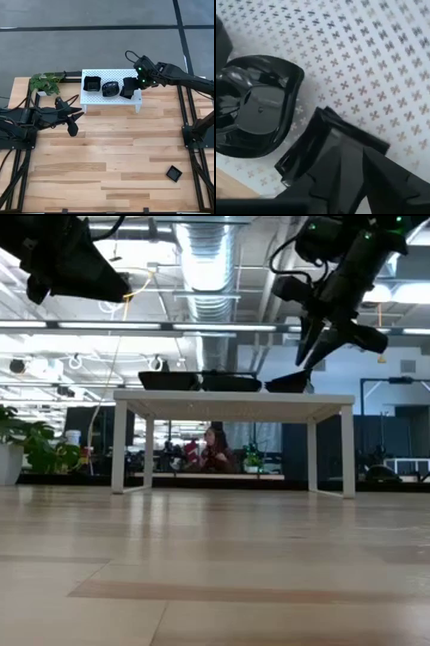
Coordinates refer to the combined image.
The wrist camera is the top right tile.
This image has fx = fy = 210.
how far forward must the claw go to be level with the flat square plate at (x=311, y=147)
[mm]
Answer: 40
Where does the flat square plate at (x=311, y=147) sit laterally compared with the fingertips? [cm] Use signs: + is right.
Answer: -2.4
